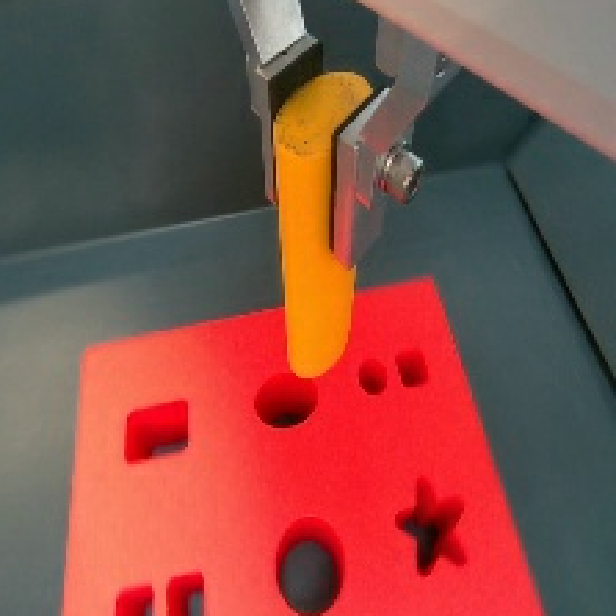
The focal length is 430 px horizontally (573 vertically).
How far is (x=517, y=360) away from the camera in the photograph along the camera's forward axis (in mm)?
323

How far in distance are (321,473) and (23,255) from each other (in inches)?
11.33

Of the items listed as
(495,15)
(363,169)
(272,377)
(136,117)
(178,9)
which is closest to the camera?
(495,15)

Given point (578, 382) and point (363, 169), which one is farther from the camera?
point (578, 382)

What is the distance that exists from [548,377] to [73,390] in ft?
1.129

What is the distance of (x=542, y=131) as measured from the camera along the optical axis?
37.2cm

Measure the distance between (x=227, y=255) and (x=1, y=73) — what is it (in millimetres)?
180

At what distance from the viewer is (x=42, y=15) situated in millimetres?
268

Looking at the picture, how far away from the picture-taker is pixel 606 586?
0.262m

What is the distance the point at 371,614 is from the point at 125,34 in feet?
0.999

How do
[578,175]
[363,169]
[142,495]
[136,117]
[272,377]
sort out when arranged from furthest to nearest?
[578,175] → [136,117] → [272,377] → [142,495] → [363,169]

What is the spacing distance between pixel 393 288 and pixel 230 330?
4.28 inches

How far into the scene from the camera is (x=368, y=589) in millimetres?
213

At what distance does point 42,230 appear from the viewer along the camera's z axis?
0.344 m

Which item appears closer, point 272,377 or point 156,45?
point 272,377

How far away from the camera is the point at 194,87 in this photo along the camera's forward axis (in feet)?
1.029

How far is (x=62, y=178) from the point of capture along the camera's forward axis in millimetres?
326

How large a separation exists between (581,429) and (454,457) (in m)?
0.125

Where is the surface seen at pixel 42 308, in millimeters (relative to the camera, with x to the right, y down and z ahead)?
(-208, 0, 331)

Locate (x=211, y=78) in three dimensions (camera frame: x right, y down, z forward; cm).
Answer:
(-7.1, -12.7, 31.3)

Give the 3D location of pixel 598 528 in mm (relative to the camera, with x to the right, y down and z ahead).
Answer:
(183, 105, 275)

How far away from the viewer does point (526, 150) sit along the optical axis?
38.5 cm

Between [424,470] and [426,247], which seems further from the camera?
[426,247]
